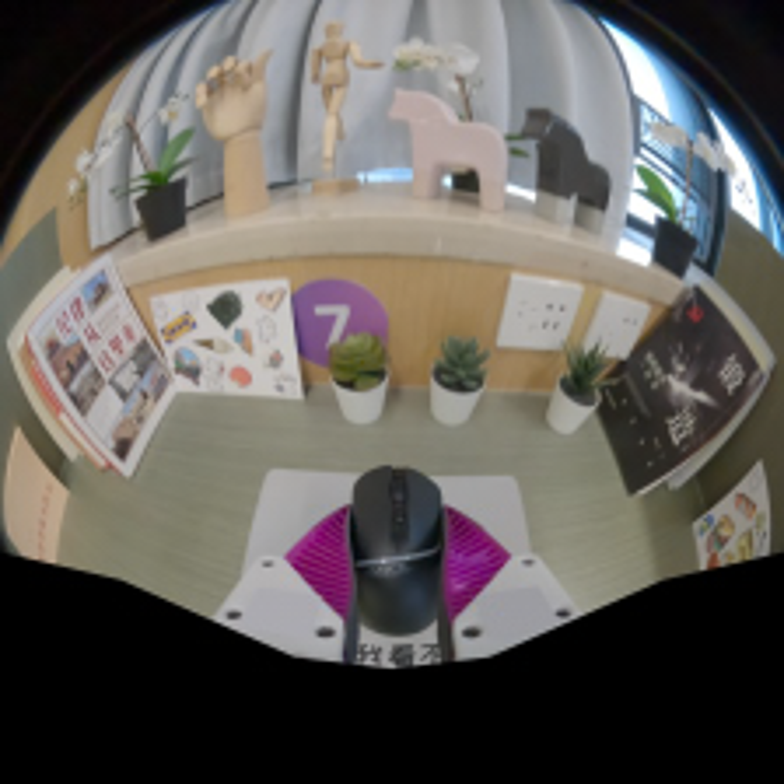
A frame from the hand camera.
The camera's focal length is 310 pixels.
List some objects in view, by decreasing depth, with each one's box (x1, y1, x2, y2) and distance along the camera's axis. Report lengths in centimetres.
1. sticker sheet: [150, 280, 304, 399], 31.6 cm
2. potted succulent: [546, 343, 616, 434], 31.2 cm
3. purple round sign: [290, 280, 388, 368], 30.8 cm
4. potted succulent: [430, 336, 490, 427], 30.3 cm
5. potted succulent: [329, 332, 388, 424], 29.2 cm
6. pink horse figurine: [388, 91, 508, 210], 24.0 cm

